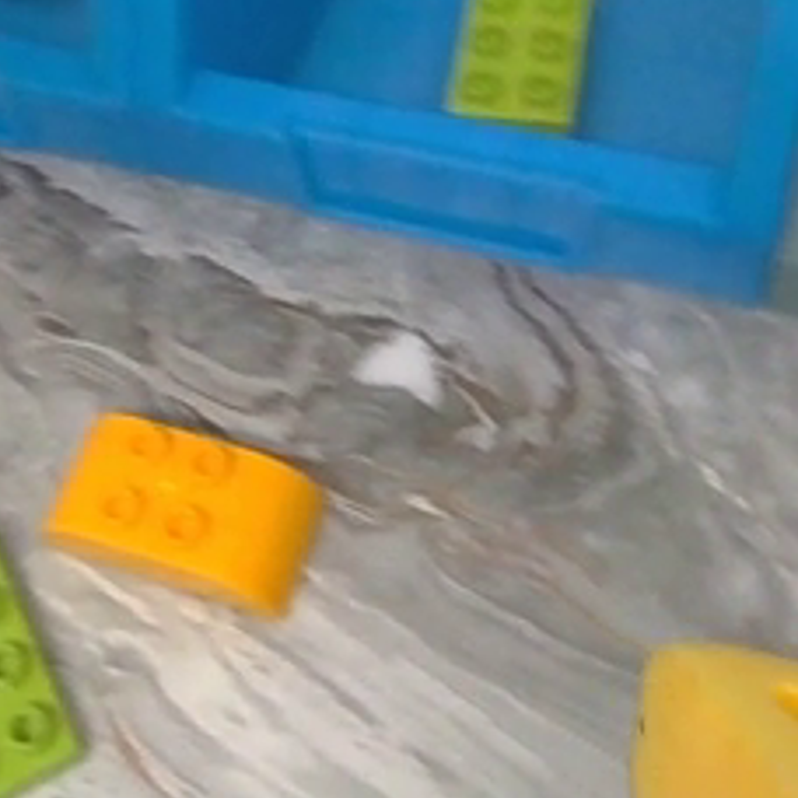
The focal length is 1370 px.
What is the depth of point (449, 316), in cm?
35.1
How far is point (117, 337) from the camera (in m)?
0.37
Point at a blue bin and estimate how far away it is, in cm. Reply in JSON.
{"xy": [267, 141], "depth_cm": 32.9}
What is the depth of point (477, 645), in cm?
30.0
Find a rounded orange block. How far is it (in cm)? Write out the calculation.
Pixel: (183, 509)
Endpoints: (68, 470), (311, 551)
Size in pixels = √((311 − 68)² + (551 − 470)²) = 256 px
True size ≈ 6.0 cm
Depth = focal length × true size / size in pixels = 1370 × 6.0 / 256 = 32.1 cm
